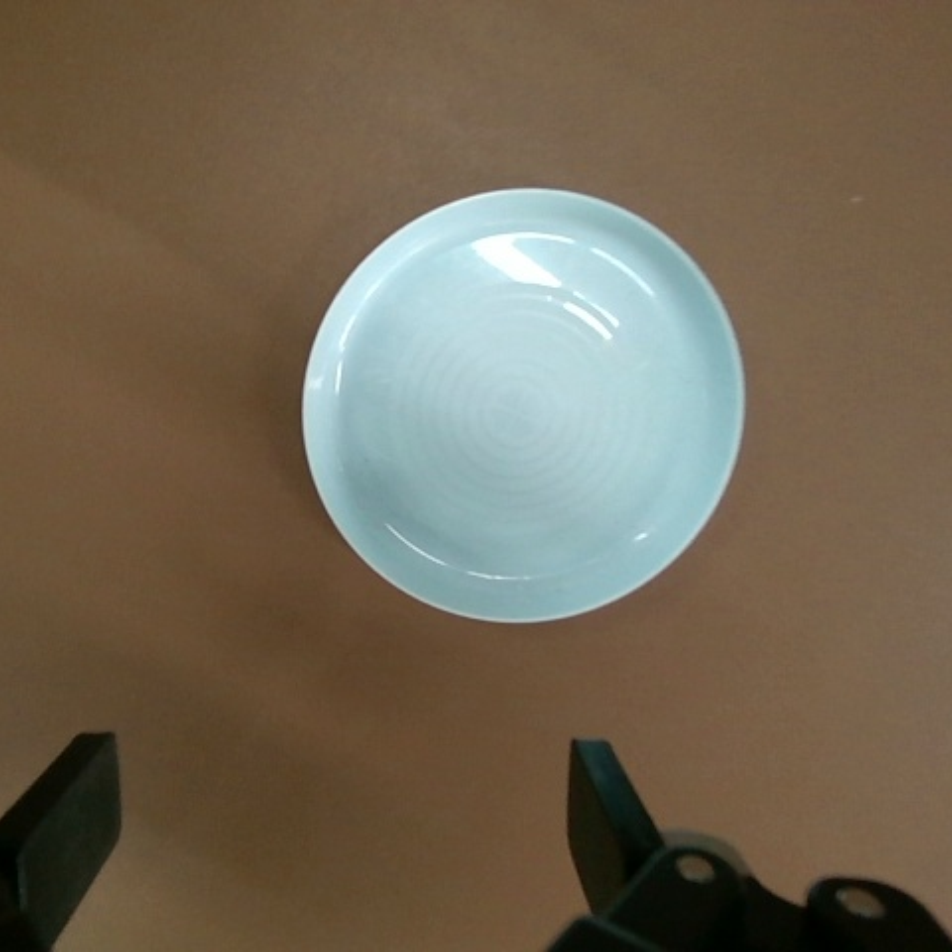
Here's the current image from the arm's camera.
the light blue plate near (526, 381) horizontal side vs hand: Right.
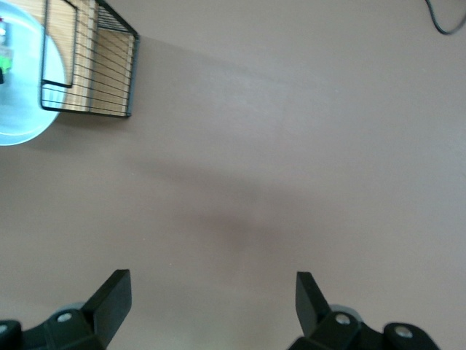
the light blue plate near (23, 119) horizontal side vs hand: Left.
